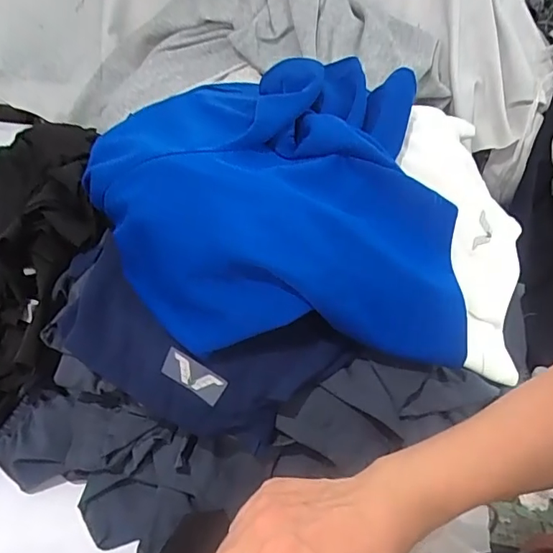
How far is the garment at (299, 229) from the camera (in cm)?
50.7
